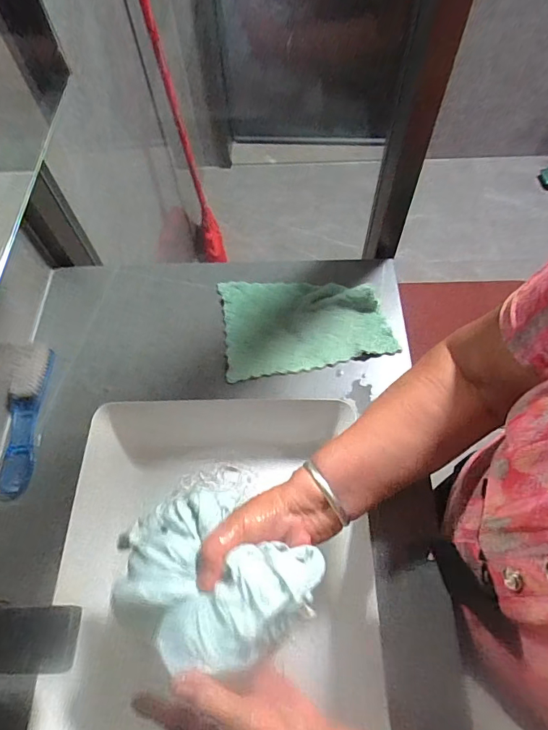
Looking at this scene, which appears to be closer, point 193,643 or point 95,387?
point 193,643

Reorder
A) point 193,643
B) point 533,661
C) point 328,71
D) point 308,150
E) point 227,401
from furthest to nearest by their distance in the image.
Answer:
point 308,150 > point 328,71 > point 227,401 > point 193,643 > point 533,661

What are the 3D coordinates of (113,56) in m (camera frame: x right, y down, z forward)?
(-0.334, -0.640, 0.919)

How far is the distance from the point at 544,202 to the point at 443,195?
0.987ft

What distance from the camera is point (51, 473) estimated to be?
53.3cm

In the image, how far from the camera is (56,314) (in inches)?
24.22

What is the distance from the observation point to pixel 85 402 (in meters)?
0.566

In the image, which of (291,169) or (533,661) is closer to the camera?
(533,661)

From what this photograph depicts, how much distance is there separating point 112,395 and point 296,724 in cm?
39.9

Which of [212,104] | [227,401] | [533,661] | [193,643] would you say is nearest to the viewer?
[533,661]

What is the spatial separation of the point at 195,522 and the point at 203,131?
148.9 centimetres

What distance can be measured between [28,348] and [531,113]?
4.657 ft

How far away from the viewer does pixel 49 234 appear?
621 millimetres

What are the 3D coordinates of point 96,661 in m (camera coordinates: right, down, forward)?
(-0.198, 0.330, 0.492)

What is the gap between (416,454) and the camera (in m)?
0.407

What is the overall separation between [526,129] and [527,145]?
0.065m

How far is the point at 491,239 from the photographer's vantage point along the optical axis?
142.4cm

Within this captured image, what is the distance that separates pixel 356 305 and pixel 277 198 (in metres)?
1.173

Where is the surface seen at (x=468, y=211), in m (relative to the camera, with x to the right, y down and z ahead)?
(0.632, -0.500, 1.441)

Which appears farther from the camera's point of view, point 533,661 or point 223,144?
point 223,144

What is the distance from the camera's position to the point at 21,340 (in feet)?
1.925

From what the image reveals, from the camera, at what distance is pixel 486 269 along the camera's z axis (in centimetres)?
140.8

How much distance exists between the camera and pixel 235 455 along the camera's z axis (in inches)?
24.59
